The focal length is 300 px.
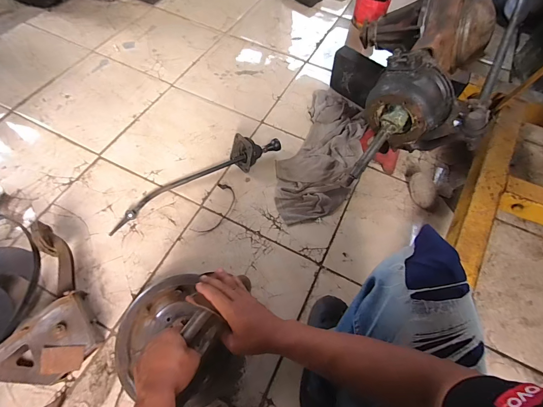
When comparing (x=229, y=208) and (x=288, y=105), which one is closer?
(x=229, y=208)

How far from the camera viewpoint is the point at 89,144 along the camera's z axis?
100.1 cm

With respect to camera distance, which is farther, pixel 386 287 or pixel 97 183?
pixel 97 183

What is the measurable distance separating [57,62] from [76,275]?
34.91 inches

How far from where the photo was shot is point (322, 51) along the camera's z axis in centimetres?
130.5

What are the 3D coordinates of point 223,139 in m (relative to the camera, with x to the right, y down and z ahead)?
(-0.168, -0.222, 1.045)

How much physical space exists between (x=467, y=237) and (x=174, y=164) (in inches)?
33.95

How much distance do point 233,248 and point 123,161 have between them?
0.479 metres

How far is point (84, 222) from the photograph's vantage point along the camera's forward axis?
87.1 cm

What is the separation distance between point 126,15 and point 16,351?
1.338 metres

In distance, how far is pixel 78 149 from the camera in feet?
3.254

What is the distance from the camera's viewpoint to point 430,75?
2.225 feet

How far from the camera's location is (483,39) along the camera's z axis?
0.833 meters

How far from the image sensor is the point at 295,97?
3.830 ft

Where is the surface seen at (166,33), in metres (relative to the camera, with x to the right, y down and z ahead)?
(-0.448, -0.727, 1.284)

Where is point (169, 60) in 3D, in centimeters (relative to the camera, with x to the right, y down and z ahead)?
(-41.2, -58.2, 121.7)

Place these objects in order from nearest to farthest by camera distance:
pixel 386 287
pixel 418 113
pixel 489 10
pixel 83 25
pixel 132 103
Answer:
pixel 386 287 → pixel 418 113 → pixel 489 10 → pixel 132 103 → pixel 83 25

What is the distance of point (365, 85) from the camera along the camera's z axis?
1.161 m

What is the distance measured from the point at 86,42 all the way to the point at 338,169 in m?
1.145

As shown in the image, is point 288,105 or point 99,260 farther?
point 288,105

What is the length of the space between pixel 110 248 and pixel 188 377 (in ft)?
1.822

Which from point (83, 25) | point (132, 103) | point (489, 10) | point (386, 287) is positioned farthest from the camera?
point (83, 25)

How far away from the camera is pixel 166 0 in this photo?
1395 mm
